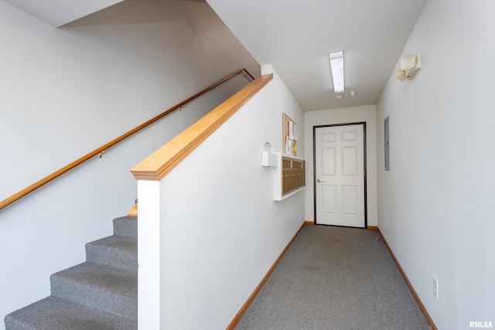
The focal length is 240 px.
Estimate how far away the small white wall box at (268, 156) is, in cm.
238.5
